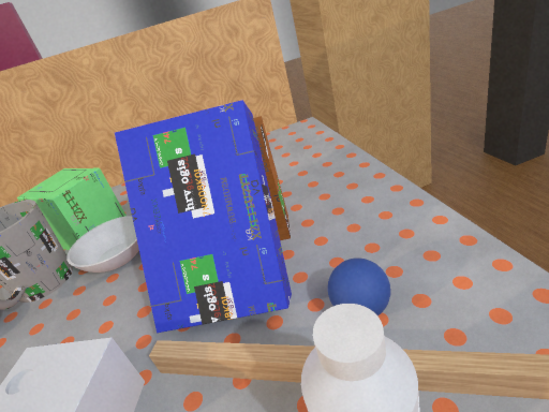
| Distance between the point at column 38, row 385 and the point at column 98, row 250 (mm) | 243 mm |
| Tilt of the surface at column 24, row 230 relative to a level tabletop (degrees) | 87° |
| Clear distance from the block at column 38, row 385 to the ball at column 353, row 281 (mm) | 164 mm |
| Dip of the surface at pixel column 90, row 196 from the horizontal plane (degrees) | 90° |
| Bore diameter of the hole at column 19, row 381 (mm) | 19 mm |
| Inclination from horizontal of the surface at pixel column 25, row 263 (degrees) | 85° |
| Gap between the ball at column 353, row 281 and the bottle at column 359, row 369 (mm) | 56 mm |
